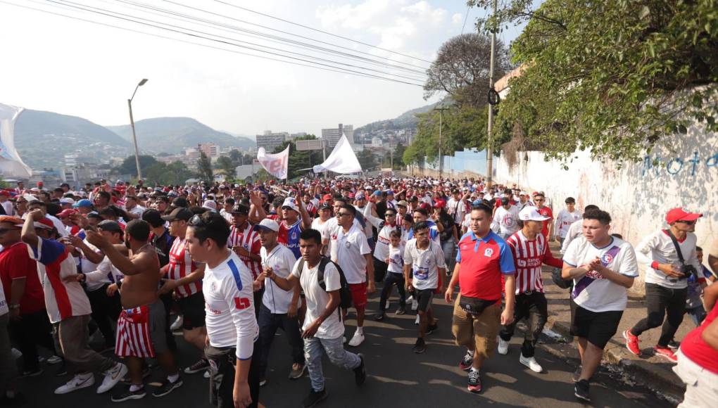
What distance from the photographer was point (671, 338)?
4.06 meters

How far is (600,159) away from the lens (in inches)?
294

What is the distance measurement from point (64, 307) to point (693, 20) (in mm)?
7432

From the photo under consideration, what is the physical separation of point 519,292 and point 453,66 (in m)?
40.1

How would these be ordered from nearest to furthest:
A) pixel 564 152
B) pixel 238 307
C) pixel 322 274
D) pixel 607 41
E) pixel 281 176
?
pixel 238 307, pixel 322 274, pixel 607 41, pixel 564 152, pixel 281 176

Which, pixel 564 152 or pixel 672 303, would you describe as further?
pixel 564 152

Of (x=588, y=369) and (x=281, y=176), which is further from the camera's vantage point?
(x=281, y=176)

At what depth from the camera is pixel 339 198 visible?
6.14 metres

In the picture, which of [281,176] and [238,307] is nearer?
[238,307]

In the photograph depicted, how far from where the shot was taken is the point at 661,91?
201 inches

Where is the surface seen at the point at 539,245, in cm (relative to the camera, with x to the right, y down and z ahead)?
(214, 49, 404)

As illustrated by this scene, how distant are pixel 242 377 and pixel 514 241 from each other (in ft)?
10.9

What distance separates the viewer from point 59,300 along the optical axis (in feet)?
11.9

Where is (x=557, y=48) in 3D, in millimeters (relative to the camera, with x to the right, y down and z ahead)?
(3374, -2655, 5812)

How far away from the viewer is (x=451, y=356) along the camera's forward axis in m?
4.34

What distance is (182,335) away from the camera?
528cm

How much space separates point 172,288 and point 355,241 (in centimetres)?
227

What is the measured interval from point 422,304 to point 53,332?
209 inches

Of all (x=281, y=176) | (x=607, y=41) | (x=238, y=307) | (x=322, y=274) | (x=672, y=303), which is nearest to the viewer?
(x=238, y=307)

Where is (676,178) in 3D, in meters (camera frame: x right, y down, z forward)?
(5.08, -0.41, 5.46)

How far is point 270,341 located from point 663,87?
6.90 m

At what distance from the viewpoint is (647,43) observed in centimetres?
405

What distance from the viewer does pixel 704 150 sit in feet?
16.4
